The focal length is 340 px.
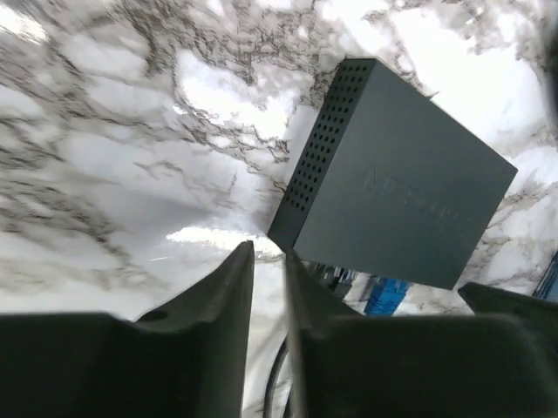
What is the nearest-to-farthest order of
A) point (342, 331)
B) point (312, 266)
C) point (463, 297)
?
point (342, 331)
point (312, 266)
point (463, 297)

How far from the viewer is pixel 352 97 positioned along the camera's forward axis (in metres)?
0.155

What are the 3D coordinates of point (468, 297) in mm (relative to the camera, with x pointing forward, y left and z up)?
(255, -141, -64)

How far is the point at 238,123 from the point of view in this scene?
155 mm

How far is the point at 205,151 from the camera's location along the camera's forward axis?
15.3 centimetres

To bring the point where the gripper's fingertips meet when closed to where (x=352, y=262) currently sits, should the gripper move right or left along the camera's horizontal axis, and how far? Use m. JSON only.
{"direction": "right", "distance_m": 0.046}

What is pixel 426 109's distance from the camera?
6.83 inches

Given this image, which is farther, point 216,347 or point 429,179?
point 429,179

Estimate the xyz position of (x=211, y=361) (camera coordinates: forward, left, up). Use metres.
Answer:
(0.061, 0.013, -0.027)

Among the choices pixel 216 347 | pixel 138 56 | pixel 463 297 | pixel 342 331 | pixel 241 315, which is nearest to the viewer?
pixel 342 331

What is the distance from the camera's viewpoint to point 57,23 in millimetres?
113

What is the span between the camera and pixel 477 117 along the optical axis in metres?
0.237

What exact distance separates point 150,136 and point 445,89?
7.03 inches

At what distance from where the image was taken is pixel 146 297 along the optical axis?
6.46 inches

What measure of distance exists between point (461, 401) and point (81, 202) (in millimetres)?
145

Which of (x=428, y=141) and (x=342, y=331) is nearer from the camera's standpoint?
(x=342, y=331)

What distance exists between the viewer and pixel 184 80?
0.138 meters

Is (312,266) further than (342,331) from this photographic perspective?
Yes

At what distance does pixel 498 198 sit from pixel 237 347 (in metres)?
0.224

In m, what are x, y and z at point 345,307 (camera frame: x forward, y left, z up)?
(0.083, -0.016, -0.023)

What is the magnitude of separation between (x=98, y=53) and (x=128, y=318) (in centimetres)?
11.6

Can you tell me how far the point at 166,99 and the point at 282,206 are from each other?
7.6 cm

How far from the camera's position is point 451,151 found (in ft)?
0.640

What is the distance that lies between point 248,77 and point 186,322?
0.374 ft

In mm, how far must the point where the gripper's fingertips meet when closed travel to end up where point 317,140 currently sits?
63

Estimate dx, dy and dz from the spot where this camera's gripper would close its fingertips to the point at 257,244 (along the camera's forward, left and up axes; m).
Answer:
(0.035, 0.006, 0.002)

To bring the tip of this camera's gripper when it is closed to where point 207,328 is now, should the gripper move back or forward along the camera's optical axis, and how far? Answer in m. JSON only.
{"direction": "back", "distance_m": 0.084}
